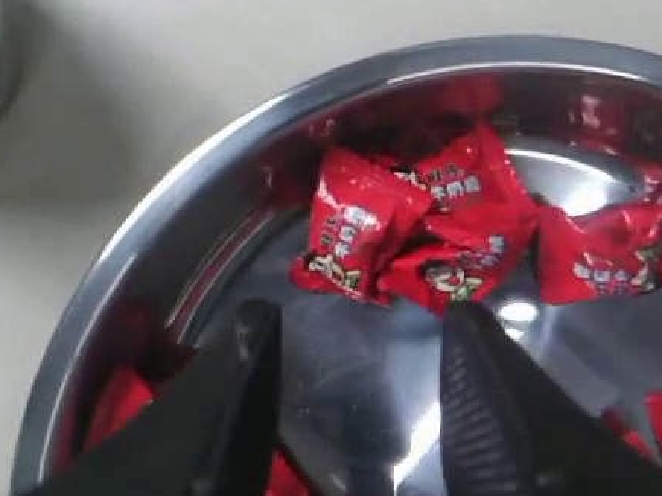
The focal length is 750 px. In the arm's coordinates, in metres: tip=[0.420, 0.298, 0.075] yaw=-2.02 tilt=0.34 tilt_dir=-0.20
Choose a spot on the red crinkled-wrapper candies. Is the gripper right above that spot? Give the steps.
Red crinkled-wrapper candies: pixel (454, 222)
Going straight down, the gripper lands at: (384, 271)
Offset right in the picture ~ 0.018 m
Offset up in the picture ~ 0.014 m
Picture right, in the arm's axes = (cos(yaw), sin(yaw)) = (cos(-2.02), sin(-2.02)) = (-0.434, -0.901)
Picture up, in the arm's axes = (-sin(yaw), cos(yaw)) = (0.901, -0.434)
Move = offset right * picture right + offset up * picture up = 0.018 * (-0.434, -0.901) + 0.014 * (0.901, -0.434) = (0.005, -0.022) m
Goal = tip + move = (0.420, 0.298) + (0.005, -0.022) = (0.425, 0.276) m
Distance to move = sqrt(0.005**2 + (-0.022)**2) = 0.023 m
Lined up (within 0.02 m)? 0.023 >= 0.02, so no
